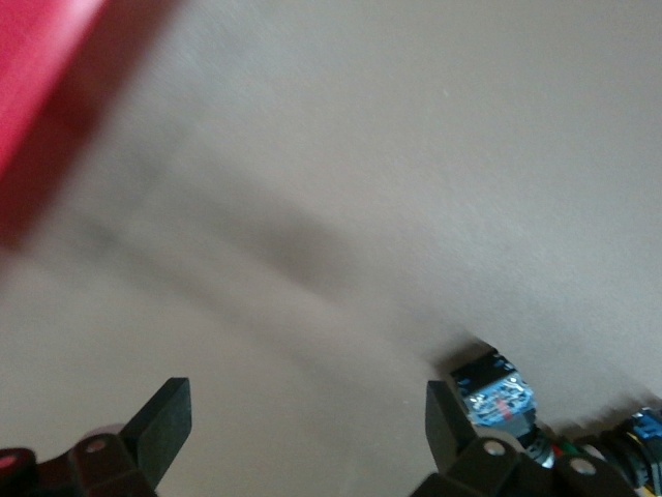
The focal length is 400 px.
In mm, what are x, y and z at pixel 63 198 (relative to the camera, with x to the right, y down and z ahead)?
(-146, -29, 214)

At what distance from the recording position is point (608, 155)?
0.708 feet

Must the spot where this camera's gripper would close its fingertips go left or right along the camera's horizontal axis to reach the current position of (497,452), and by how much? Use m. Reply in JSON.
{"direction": "right", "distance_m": 0.052}

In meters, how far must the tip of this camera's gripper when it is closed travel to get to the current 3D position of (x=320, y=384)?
0.083

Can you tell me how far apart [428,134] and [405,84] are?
2.8 centimetres

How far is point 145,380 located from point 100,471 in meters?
0.159

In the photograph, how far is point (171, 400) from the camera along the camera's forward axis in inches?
5.26

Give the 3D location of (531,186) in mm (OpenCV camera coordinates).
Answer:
(108, -36, 219)

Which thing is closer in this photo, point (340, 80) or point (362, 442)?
point (340, 80)

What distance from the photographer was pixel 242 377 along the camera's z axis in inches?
9.56

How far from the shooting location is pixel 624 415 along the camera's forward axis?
255 millimetres

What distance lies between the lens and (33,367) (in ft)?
0.780

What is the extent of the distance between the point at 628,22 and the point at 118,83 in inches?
10.18

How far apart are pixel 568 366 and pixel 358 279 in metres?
0.143

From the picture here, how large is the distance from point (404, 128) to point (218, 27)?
10.6cm

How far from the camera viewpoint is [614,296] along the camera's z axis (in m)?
0.235

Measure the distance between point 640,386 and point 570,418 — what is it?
0.047 m

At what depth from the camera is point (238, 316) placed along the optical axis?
0.766 ft

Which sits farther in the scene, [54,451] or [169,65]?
[54,451]

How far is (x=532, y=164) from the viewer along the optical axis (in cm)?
21.6

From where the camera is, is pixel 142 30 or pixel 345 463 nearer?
pixel 142 30

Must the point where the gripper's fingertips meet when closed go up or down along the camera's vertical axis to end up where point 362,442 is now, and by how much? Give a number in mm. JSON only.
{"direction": "down", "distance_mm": 59}

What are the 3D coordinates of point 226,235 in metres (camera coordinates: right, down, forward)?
(-0.060, -0.010, 0.222)

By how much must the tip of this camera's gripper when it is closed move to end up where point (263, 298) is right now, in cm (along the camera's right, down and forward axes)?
(-3.1, -3.6, 6.7)

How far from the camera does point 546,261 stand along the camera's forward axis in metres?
0.229
